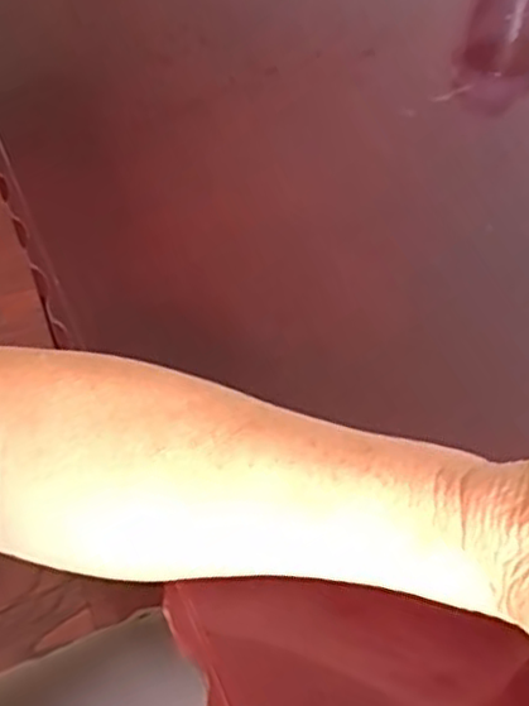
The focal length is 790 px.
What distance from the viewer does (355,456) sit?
271 mm

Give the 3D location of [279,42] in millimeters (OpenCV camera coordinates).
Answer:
(10, -201, 492)

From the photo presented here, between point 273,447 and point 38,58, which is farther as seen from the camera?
point 38,58

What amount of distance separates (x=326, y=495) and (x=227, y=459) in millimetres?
36

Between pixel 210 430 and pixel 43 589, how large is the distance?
852 millimetres

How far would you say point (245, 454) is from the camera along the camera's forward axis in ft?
0.913

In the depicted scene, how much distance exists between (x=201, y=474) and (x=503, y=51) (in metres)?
0.617

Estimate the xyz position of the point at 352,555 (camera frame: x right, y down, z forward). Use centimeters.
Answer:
(2.8, 6.5, 27.3)

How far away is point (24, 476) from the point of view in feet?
0.944

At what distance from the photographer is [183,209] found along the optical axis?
44.6cm

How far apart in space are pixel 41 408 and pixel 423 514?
0.139 m

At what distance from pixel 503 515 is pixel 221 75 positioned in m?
0.342

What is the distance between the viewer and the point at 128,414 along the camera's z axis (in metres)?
0.291

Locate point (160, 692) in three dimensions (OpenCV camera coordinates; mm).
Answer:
(-71, 221, 548)

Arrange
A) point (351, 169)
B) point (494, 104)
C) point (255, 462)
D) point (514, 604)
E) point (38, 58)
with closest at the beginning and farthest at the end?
point (514, 604)
point (255, 462)
point (351, 169)
point (38, 58)
point (494, 104)

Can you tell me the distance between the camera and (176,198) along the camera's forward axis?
0.447 m

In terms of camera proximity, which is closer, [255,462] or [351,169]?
[255,462]

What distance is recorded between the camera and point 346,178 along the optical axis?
1.591 ft

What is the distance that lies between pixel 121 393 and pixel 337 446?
0.082 meters

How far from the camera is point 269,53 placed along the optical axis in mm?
487

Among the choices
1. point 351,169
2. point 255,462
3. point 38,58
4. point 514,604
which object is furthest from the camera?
point 38,58

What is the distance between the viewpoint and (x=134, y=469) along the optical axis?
0.921 ft

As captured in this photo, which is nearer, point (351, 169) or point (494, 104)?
point (351, 169)
